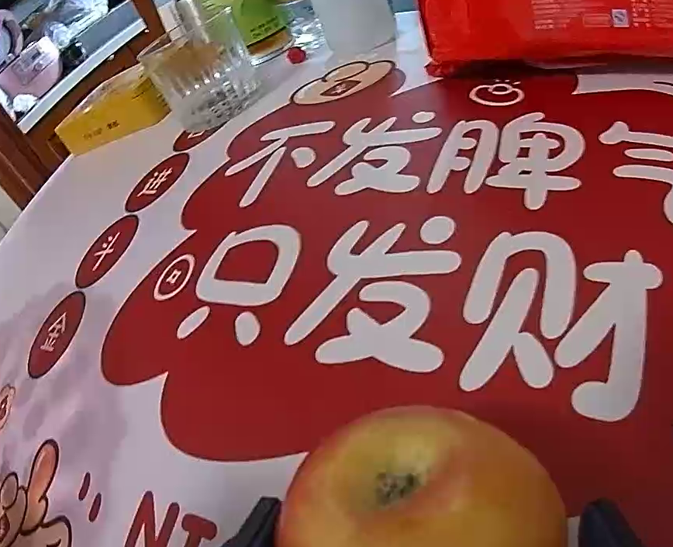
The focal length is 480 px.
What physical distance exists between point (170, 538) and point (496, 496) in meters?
0.13

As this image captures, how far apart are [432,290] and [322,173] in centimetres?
11.3

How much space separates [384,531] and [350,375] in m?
0.09

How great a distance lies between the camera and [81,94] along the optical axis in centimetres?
121.6

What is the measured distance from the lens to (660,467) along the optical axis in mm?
106

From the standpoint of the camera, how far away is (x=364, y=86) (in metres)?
0.33

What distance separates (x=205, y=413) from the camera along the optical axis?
0.601ft

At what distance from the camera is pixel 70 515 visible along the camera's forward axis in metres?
0.18

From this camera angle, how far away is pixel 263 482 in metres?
0.15

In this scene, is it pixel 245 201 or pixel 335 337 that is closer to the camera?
pixel 335 337

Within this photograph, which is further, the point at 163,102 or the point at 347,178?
the point at 163,102

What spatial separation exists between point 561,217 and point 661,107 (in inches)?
4.77

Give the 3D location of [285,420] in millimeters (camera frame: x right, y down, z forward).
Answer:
(-19, 52, 166)

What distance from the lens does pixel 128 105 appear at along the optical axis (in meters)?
0.44

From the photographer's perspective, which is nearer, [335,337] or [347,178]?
[335,337]

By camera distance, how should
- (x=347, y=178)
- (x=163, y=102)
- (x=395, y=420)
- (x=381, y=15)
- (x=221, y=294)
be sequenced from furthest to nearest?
1. (x=163, y=102)
2. (x=381, y=15)
3. (x=347, y=178)
4. (x=221, y=294)
5. (x=395, y=420)

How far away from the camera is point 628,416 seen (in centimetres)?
12.1

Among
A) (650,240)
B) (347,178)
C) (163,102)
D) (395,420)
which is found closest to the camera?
(395,420)

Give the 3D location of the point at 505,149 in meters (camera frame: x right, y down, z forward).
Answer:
(0.082, -0.066, 0.225)

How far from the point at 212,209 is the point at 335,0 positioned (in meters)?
0.21

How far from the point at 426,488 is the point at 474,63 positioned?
266mm

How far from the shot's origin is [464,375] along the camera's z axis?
0.498 feet

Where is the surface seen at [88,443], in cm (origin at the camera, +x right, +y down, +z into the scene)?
(-12.6, 7.4, 20.1)
